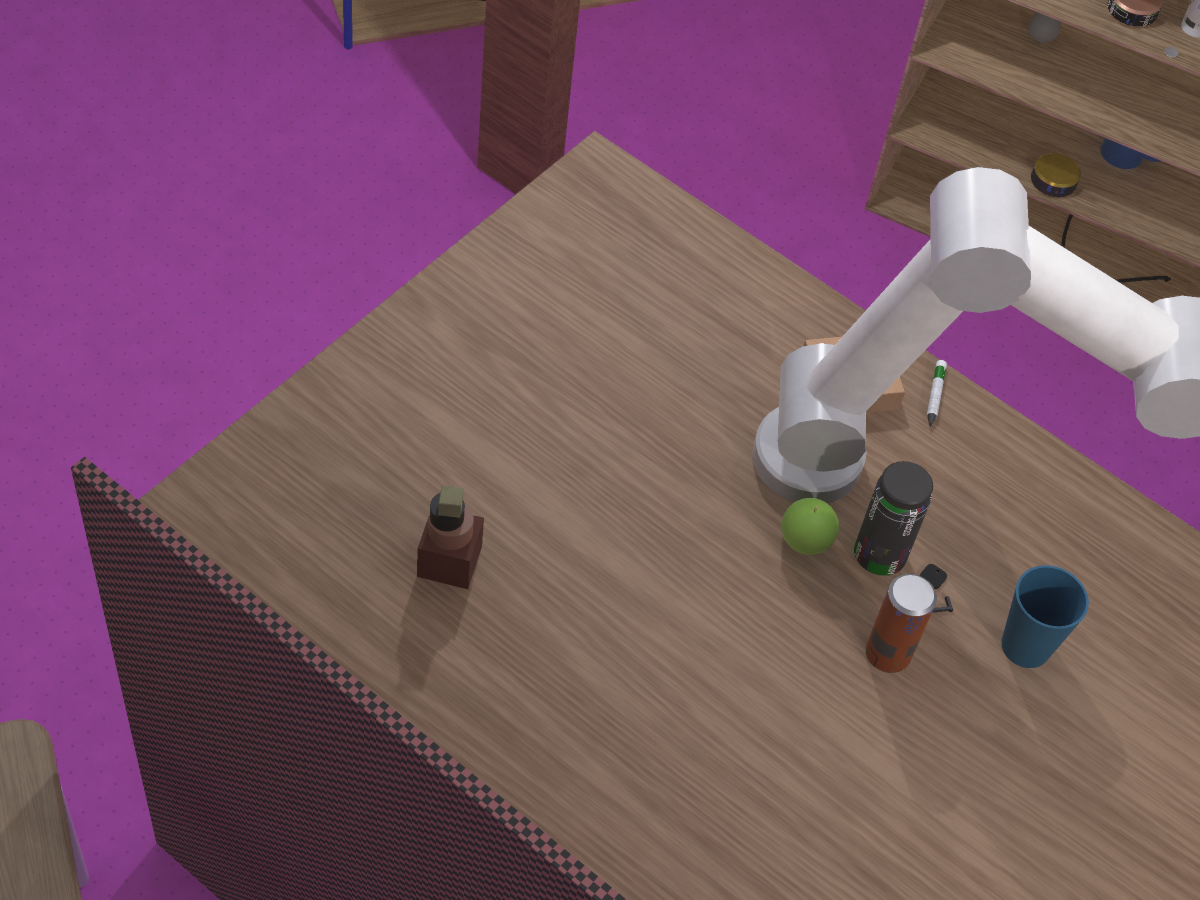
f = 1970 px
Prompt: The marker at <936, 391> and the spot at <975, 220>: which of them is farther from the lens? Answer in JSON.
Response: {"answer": "marker at <936, 391>"}

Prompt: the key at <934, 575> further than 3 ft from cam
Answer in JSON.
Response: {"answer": true}

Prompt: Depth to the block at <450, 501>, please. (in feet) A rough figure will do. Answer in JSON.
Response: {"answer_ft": 7}

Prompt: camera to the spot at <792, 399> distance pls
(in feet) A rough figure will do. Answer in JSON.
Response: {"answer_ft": 7}

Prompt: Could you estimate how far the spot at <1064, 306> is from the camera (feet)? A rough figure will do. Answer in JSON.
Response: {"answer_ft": 7}

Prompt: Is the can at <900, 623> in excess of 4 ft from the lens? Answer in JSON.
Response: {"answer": true}

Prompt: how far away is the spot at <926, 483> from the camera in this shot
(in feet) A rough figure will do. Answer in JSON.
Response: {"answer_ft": 7}

